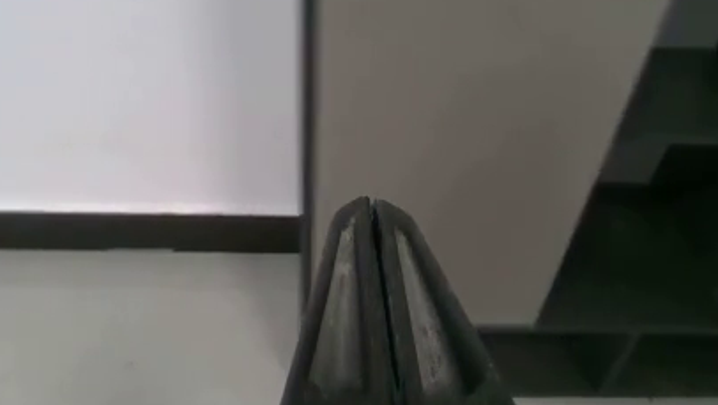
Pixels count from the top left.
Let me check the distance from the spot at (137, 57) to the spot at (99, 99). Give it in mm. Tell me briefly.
Best guess: 63 millimetres.
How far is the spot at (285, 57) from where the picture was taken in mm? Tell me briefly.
566 millimetres.
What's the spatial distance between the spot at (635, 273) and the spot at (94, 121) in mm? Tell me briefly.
Approximately 551 millimetres.
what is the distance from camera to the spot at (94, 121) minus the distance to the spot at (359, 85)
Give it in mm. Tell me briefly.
The spot at (94, 121) is 240 millimetres farther back.
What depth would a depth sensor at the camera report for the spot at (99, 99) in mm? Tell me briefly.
Looks like 566 millimetres.
